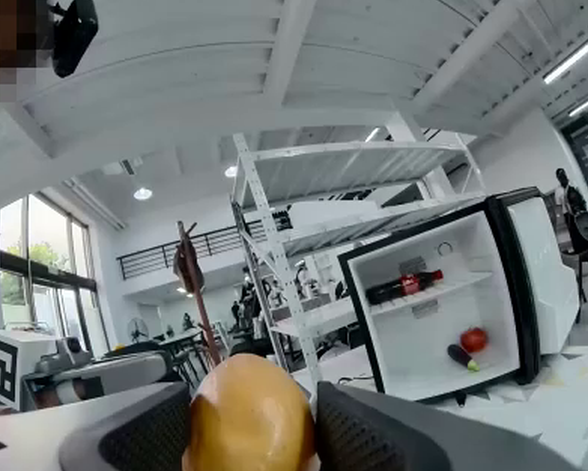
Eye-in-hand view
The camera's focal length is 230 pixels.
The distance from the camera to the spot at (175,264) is 100 centimeters.
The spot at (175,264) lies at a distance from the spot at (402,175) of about 185 centimeters.
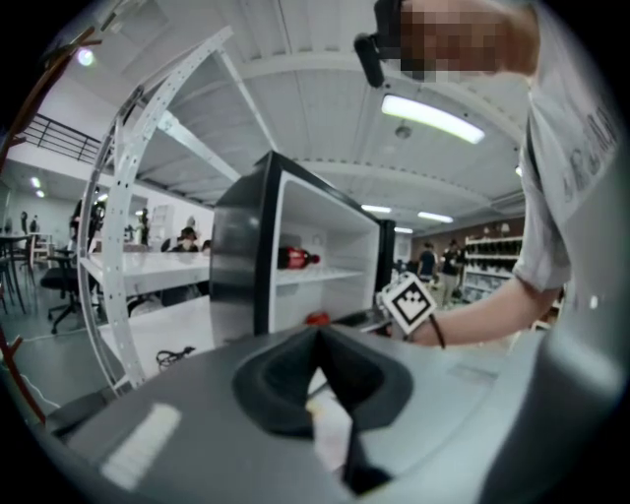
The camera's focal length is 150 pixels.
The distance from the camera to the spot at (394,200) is 320 centimeters.
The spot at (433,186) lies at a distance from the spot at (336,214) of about 303 centimeters.
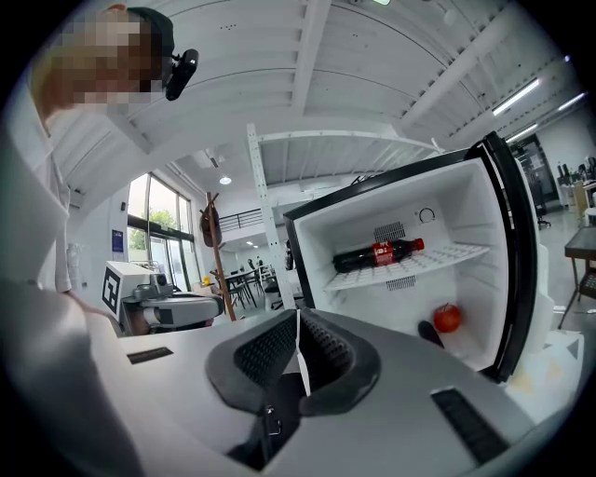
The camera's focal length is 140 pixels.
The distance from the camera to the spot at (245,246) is 616 centimeters.
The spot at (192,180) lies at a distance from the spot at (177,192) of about 102 centimeters.
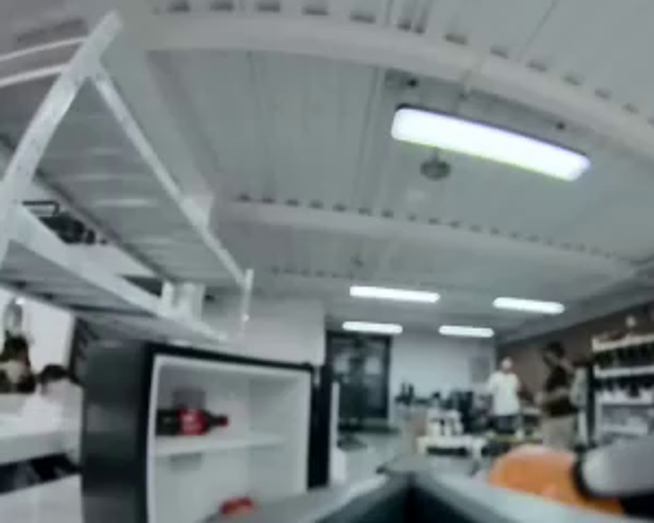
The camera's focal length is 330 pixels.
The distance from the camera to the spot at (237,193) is 294 centimeters.
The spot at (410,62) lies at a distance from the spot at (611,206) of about 216 centimeters.
